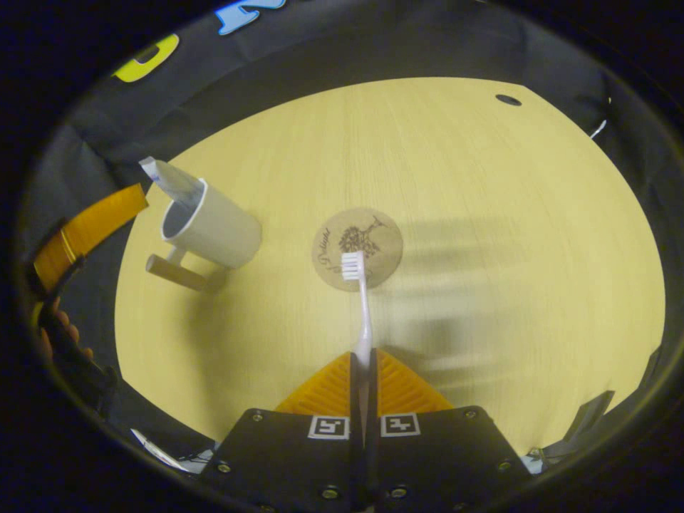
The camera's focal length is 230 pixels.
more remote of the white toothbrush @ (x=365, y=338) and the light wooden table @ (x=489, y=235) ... The light wooden table.
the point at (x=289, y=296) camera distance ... 0.245 m.
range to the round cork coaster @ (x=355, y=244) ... 0.241 m.
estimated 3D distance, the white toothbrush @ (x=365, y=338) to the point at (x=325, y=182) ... 0.229 m.
